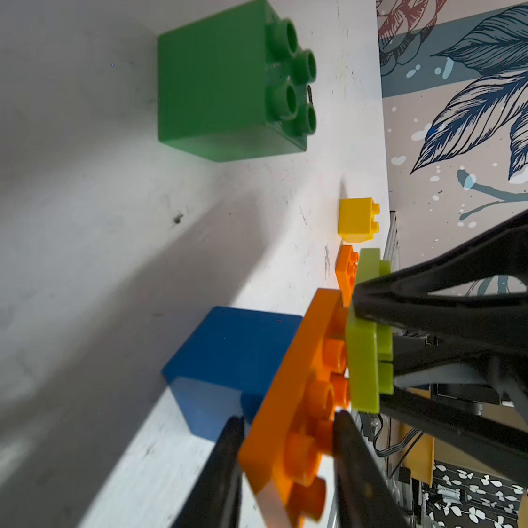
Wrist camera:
In a straight line, is the green brick seen at [236, 69] more than 6.9 centimetres from where the gripper's fingertips are?
[A] Yes
[B] No
Answer: [A]
If the robot picked up the green brick seen at [236, 69] and carried it over to the orange brick seen at [290, 437], would it move up or down in the image?
[A] down
[B] up
Answer: [A]
